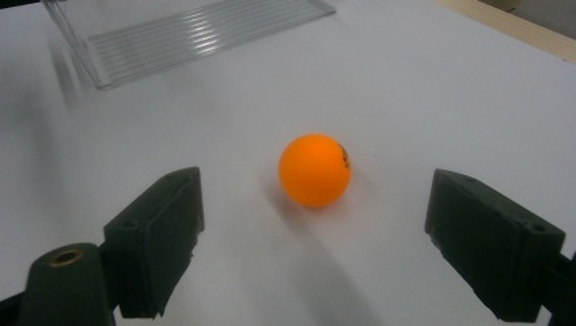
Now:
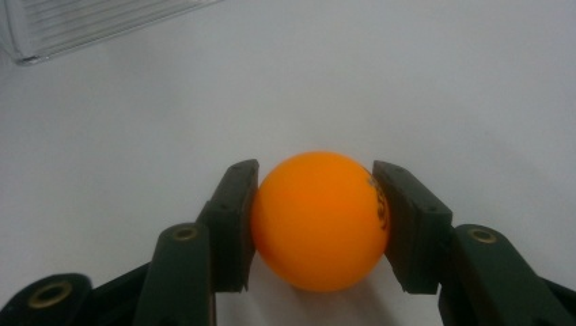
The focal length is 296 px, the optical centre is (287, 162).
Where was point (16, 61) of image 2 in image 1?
[98, 87]
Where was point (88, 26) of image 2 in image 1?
[146, 64]
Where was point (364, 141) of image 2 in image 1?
[345, 129]
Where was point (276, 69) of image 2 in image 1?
[282, 87]
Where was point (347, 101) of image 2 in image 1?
[331, 105]
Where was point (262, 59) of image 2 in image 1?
[272, 81]
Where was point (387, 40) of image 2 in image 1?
[357, 67]
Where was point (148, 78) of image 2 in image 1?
[193, 95]
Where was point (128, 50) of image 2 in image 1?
[176, 78]
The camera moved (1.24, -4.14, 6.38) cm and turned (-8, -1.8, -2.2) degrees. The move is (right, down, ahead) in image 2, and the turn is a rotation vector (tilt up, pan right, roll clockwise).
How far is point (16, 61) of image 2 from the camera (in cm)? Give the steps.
In image 1: (98, 87)
Lens distortion: small
Without the rotation = (98, 87) rotated by (8, 1.8, 2.2) degrees = (106, 36)
Disparity in x = 106 − 16 = 90 px
Pixels from centre = 106 − 287 = -181 px
Depth = (focal length × move right − pixels from centre × move ahead) / disparity = (296 × 1.24 − (-181) × 6.38) / 90 = (367.04 − (-1154.78)) / 90 = 1521.82 / 90 = 16.9 cm
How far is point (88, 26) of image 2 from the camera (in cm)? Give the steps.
In image 1: (146, 64)
Lens distortion: small
Without the rotation = (146, 64) rotated by (8, 1.8, 2.2) degrees = (154, 12)
Disparity in x = 154 − 88 = 66 px
Pixels from centre = 154 − 287 = -133 px
Depth = (focal length × move right − pixels from centre × move ahead) / disparity = (296 × 1.24 − (-133) × 6.38) / 66 = (367.04 − (-848.54)) / 66 = 1215.58 / 66 = 18.4 cm
